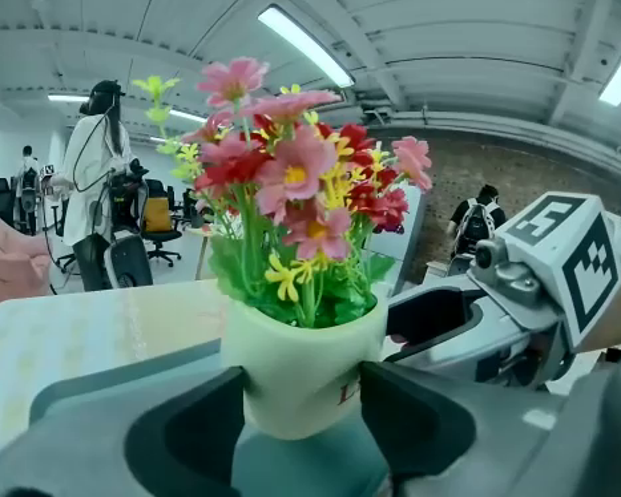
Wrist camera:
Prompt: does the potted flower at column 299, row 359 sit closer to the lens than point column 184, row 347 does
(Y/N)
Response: Y

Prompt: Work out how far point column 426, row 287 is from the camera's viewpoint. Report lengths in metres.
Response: 0.178 m

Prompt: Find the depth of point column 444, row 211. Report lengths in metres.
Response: 2.413 m

